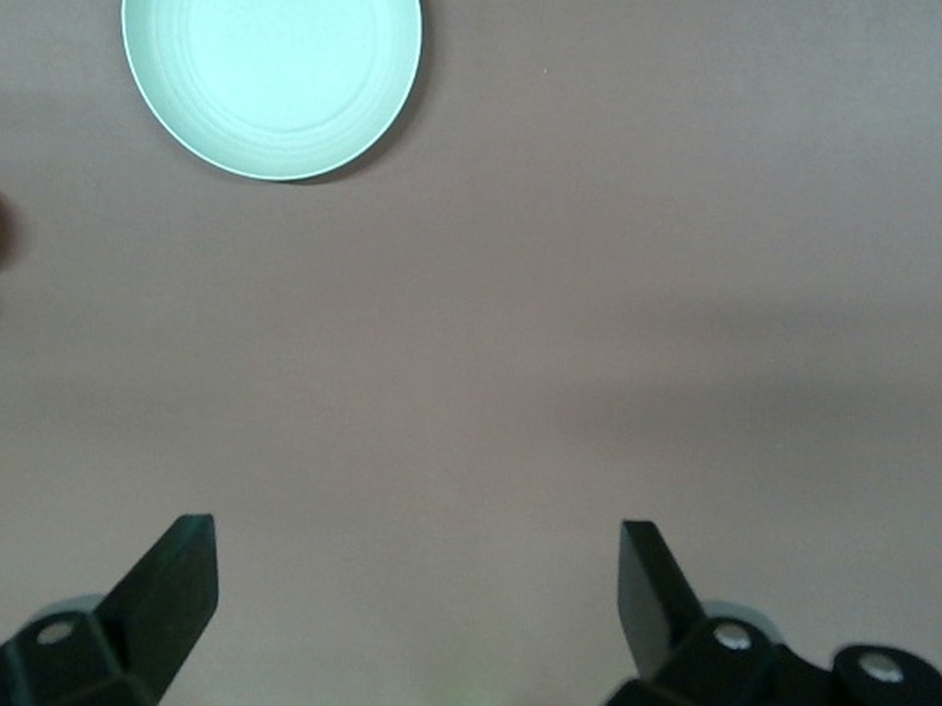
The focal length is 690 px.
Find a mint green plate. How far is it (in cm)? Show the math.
Position in the image: (274, 9)
Opposite edges: (123, 23), (421, 23)
Span in the image = 421 − 123 = 298 px
Physical span ≈ 22.6 cm
Distance = focal length × physical span ÷ span in the image = 690 × 22.6 ÷ 298 = 52.3 cm
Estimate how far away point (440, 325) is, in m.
0.579
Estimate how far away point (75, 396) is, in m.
0.602
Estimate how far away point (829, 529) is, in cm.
60.0
